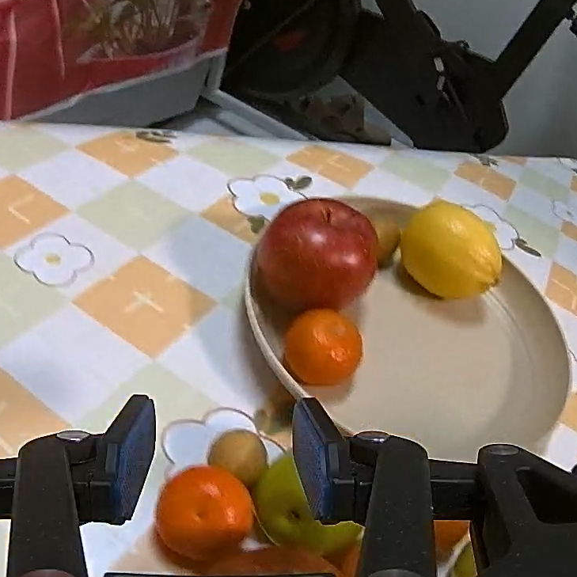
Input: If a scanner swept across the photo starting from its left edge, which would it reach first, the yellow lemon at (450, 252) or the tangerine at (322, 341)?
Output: the tangerine
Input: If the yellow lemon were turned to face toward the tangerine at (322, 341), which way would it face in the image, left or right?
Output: left
